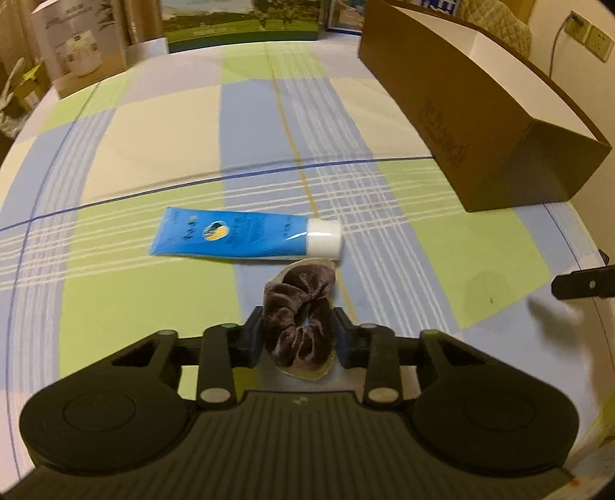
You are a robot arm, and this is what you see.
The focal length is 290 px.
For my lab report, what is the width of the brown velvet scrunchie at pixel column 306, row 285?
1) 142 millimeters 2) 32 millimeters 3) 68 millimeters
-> 2
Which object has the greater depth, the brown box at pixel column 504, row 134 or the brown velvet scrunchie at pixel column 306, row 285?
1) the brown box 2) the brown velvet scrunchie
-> 1
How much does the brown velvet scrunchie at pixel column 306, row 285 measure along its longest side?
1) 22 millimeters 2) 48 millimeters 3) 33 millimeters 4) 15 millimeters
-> 2
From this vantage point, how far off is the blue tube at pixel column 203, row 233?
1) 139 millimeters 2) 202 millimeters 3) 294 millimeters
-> 2
